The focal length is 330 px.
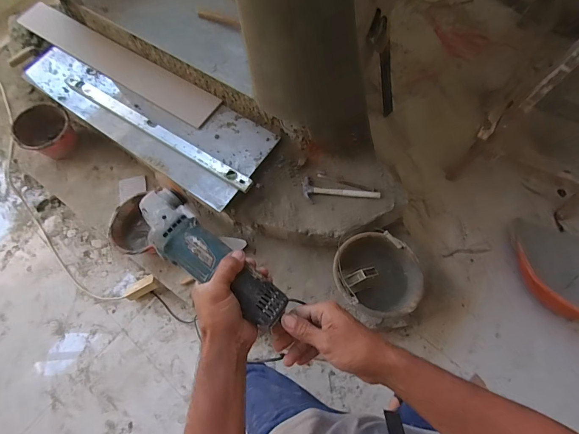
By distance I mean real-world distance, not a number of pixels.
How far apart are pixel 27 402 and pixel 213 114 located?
4.569ft

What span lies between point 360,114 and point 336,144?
22.6 centimetres

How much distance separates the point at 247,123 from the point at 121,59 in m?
0.68

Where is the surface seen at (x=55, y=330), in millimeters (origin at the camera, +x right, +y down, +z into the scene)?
(-1023, 496, 1424)

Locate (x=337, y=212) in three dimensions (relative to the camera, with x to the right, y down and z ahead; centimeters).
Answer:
(17.4, -1.7, 117.0)

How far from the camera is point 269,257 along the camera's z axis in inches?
52.08

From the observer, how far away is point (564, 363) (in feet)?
4.16

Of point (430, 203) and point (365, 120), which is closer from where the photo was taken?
point (365, 120)

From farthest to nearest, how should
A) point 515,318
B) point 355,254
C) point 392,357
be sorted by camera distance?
1. point 515,318
2. point 355,254
3. point 392,357

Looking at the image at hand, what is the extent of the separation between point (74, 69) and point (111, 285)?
3.158 ft

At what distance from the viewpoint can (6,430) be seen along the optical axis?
1.30 metres

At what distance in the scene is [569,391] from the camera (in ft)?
4.17

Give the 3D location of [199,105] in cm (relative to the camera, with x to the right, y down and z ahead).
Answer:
(-36.0, -44.7, 130.5)

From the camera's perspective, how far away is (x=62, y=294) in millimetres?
1467

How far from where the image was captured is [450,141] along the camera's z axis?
1539mm

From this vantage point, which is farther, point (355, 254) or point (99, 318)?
point (99, 318)

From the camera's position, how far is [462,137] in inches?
58.78

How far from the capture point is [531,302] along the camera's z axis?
4.333 ft

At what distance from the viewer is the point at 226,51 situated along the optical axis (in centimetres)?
118.6

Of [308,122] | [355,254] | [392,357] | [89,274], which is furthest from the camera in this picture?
[89,274]

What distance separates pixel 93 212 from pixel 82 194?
0.09 m

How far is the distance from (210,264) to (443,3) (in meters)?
2.11

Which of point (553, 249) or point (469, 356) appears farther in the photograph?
point (553, 249)
